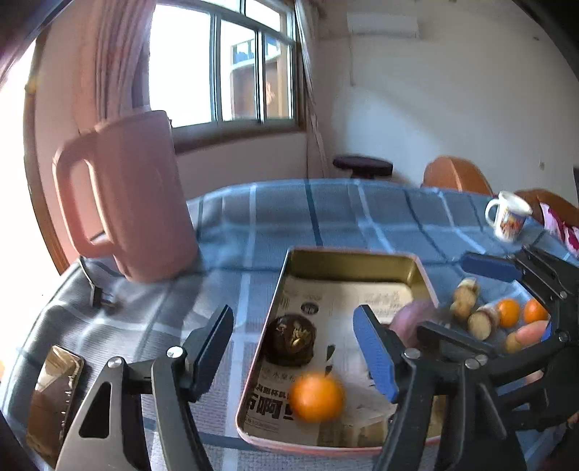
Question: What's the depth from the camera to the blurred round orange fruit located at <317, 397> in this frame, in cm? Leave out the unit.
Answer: 11.6

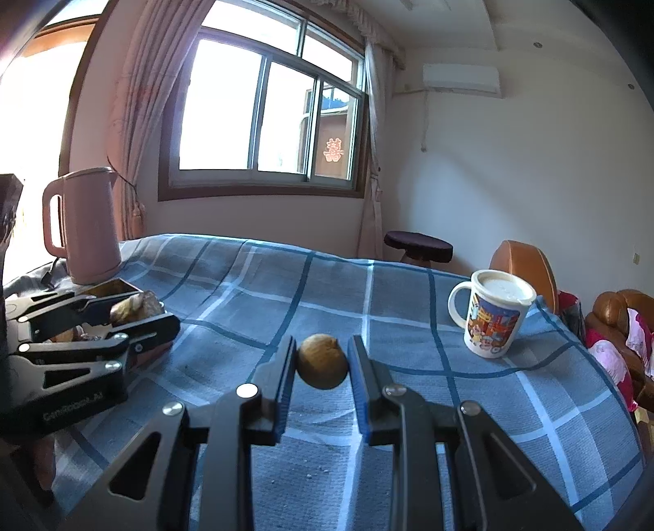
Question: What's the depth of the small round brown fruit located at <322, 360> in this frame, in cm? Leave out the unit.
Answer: 10.7

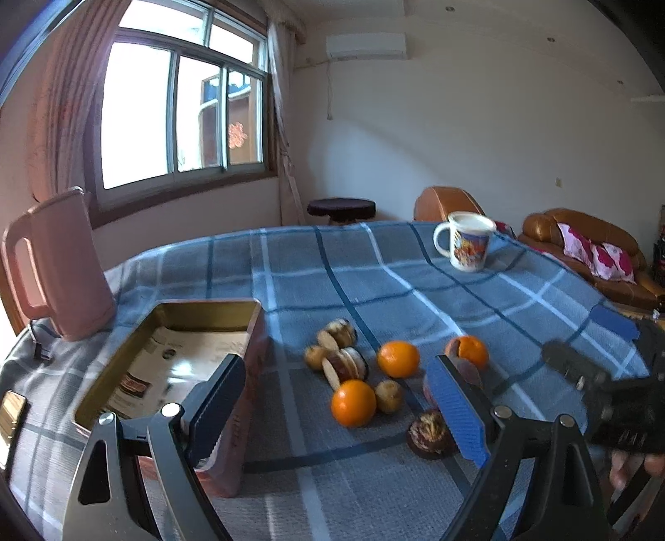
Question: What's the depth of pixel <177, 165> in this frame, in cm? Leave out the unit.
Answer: 117.8

